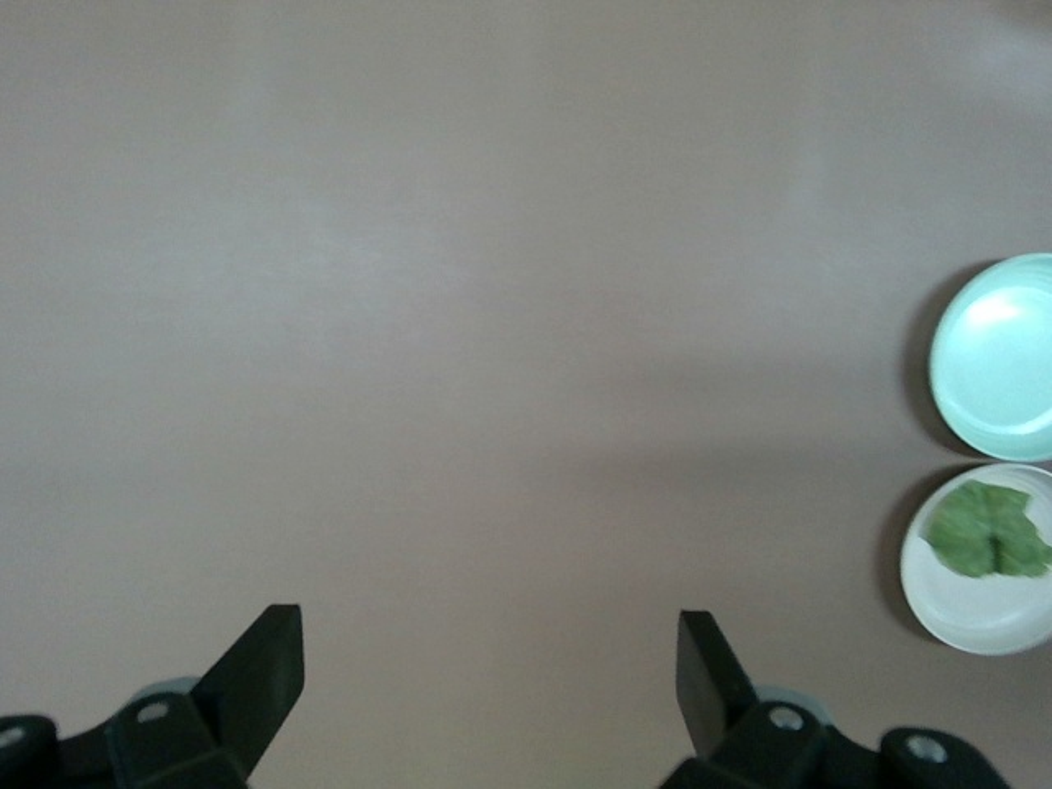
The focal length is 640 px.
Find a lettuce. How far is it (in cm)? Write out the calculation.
Pixel: (987, 533)
Edge pixels: (986, 483), (988, 574)
Size in the image = √((988 - 986)² + (574 - 483)²) = 91 px
True size ≈ 9.4 cm
Distance = focal length × true size / size in the image = 640 × 9.4 / 91 = 66.1 cm
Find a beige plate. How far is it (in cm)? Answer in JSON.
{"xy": [972, 622], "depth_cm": 65.4}
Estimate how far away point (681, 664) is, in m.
0.15
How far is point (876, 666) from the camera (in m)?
0.67
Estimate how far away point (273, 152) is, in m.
0.58
